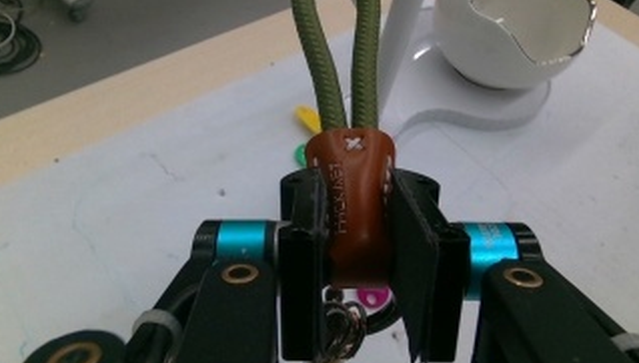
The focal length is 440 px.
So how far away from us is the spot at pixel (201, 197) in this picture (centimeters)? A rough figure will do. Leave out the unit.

31

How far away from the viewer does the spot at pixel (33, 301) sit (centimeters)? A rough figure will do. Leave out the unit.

25

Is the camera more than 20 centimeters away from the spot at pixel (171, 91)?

yep

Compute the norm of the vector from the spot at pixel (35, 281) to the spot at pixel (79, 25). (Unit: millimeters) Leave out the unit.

1304

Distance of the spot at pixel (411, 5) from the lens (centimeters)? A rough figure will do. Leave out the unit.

27

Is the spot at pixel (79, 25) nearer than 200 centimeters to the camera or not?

yep

